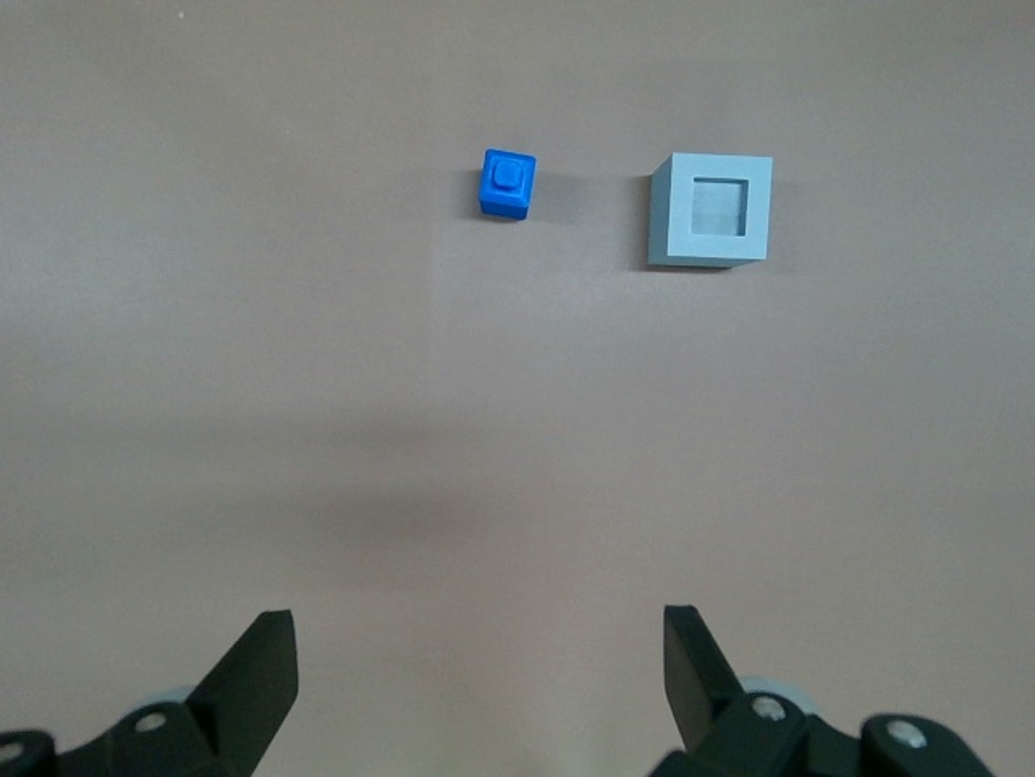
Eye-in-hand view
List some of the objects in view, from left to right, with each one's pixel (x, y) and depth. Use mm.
1. small blue block: [506, 180], 556 mm
2. light blue square block: [707, 211], 566 mm

